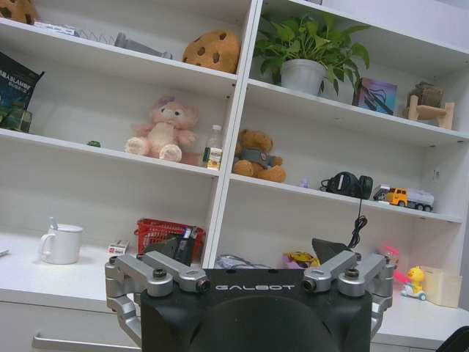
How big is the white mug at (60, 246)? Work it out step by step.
True size ≈ 10.6 cm
Edges: (57, 264), (64, 224)
Apparent size = √((64 − 57)² + (264 − 224)²) = 41 px
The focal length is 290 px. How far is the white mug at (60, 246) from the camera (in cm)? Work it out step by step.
Depth = focal length × true size ÷ apparent size = 290 × 10.6 ÷ 41 = 75.0 cm
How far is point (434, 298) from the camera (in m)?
1.09
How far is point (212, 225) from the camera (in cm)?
97.6
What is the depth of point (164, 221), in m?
1.18
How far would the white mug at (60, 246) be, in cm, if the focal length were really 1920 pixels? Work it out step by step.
Depth = focal length × true size ÷ apparent size = 1920 × 10.6 ÷ 41 = 496.4 cm
